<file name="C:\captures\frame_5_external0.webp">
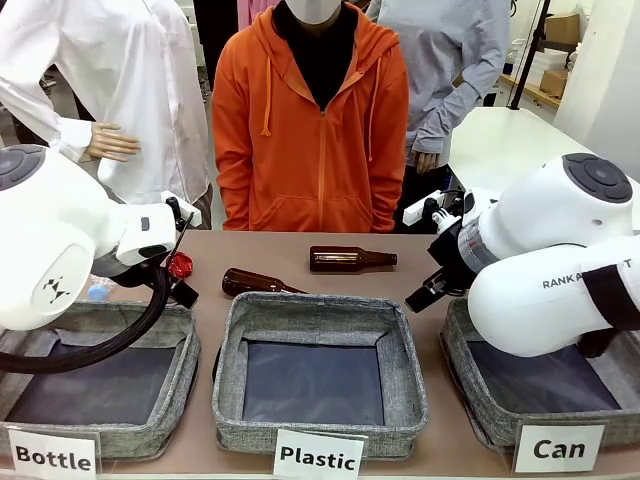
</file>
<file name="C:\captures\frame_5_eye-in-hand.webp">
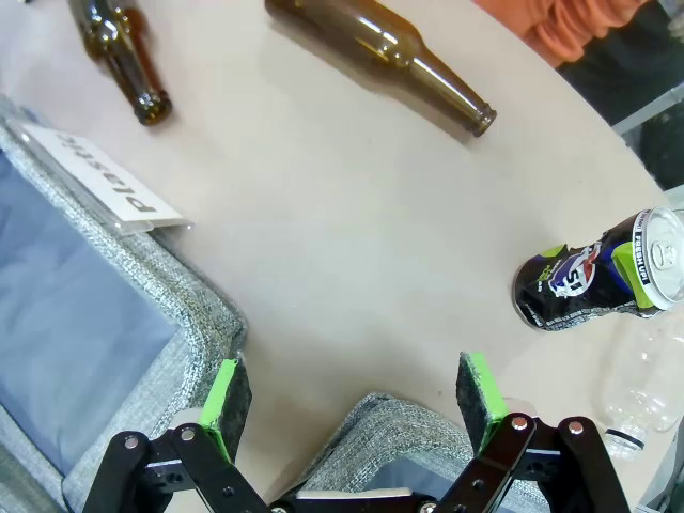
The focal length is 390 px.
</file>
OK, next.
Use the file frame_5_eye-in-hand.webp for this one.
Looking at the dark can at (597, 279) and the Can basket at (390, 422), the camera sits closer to the dark can.
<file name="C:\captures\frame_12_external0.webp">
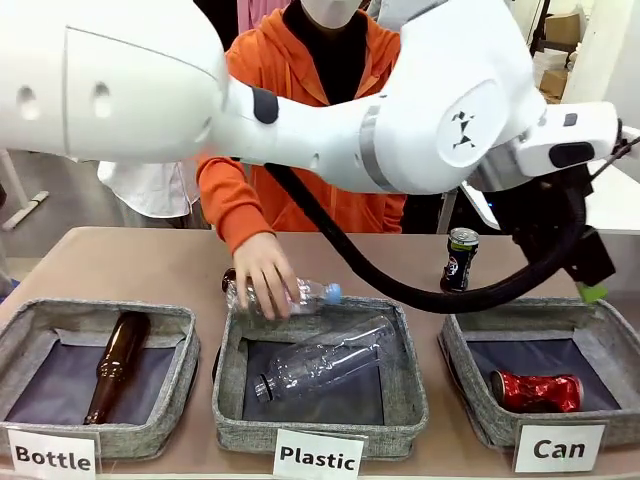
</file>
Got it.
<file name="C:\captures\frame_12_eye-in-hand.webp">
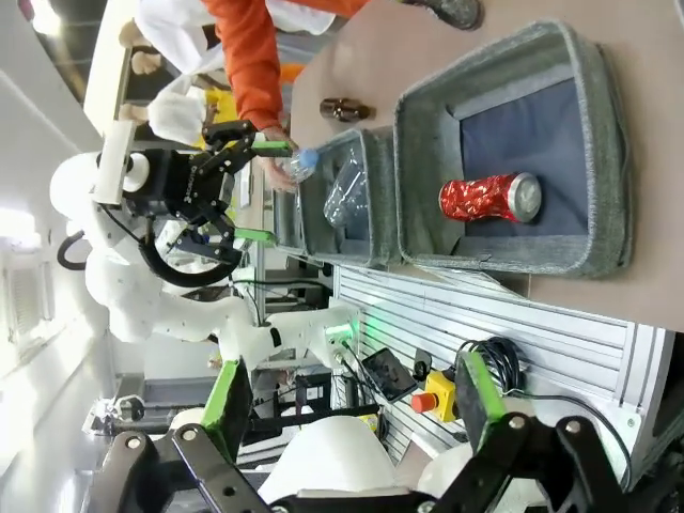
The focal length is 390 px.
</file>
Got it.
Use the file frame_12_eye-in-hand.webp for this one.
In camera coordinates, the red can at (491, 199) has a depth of 396 mm.
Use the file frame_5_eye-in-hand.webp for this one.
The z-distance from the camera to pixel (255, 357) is 245 mm.
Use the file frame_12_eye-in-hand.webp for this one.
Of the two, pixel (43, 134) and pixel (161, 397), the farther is pixel (161, 397).
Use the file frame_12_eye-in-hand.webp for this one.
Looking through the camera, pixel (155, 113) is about 2068 mm away.
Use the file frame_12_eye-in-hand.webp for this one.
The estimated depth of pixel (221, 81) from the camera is 2216 mm.
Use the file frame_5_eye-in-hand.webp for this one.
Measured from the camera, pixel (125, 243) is 157 mm away.
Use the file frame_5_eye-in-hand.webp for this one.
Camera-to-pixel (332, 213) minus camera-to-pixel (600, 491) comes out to 202 mm.
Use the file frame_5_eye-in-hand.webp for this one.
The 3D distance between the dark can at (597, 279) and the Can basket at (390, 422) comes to 155 mm.
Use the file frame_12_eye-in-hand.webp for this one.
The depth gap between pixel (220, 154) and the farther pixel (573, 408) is 61 mm.
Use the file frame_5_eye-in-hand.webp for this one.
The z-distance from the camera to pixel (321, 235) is 261 mm.
